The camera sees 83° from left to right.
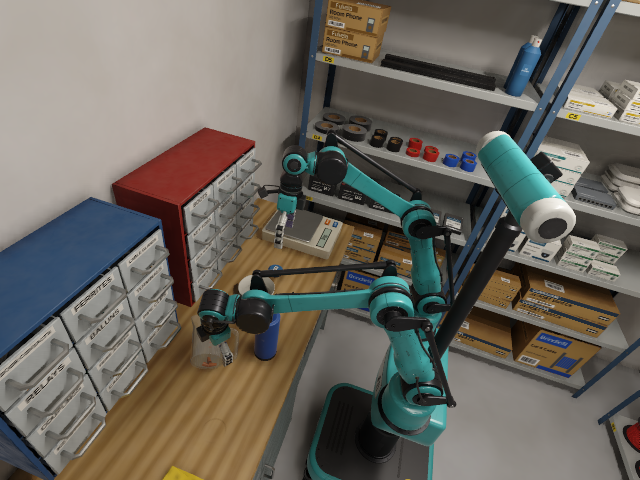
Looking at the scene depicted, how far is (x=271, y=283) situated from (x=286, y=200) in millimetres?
528

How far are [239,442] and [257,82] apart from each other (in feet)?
4.430

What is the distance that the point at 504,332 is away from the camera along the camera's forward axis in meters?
2.342

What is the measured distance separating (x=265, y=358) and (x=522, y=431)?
1.756 m

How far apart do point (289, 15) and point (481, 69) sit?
0.968 m

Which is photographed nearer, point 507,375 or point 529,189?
point 529,189

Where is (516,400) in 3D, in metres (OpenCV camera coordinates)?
(1.212, 0.990, 2.220)

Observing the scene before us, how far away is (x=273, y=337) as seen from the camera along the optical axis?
3.729 ft

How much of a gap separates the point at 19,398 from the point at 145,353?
33.3cm

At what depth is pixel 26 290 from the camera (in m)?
0.625

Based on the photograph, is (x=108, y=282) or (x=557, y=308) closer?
(x=108, y=282)

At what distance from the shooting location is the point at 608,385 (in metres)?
2.405

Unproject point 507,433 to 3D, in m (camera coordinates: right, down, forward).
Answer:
(1.068, 1.102, 2.050)

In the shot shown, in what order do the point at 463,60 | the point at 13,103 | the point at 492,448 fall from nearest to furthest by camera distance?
the point at 13,103 < the point at 463,60 < the point at 492,448

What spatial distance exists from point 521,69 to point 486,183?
0.485 m

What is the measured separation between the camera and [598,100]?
144.8 centimetres

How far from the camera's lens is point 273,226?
1668mm

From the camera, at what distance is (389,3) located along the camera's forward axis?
1.740 meters

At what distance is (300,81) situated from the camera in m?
2.070

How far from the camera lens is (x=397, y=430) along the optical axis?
108.7 centimetres

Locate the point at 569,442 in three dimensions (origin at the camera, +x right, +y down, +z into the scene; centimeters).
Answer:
(142.9, 116.0, 206.1)

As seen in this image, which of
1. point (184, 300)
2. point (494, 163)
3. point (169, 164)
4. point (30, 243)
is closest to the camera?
point (30, 243)

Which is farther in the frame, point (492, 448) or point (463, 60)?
point (492, 448)
